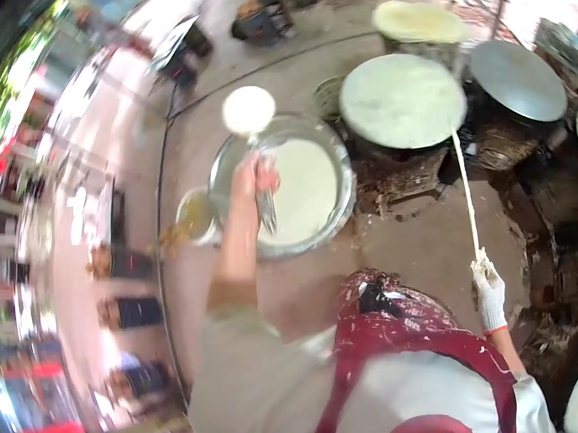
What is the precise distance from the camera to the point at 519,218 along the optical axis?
1.045m

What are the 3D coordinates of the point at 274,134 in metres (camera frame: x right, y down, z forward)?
(-0.062, -0.307, 0.947)

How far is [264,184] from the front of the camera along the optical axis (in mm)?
393

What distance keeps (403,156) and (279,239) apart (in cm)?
49.4

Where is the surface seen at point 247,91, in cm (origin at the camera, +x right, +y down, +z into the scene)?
(-9.8, -27.0, 52.0)

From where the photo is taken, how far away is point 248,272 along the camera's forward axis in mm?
404

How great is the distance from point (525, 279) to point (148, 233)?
2.745m

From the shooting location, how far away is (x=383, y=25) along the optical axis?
796mm

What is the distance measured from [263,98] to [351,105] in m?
0.305

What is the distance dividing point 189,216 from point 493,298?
3.755 ft

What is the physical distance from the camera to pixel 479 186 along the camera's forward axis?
4.029 ft

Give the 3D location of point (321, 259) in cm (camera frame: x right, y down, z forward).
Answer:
(17.8, 24.0, 143.8)

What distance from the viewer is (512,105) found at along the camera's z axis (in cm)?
56.5

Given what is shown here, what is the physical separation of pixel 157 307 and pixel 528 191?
8.083 feet

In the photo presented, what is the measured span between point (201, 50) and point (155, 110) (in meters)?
0.753

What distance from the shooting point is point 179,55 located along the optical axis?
2.436 m

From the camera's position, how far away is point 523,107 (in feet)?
1.812

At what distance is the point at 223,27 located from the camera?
2019mm
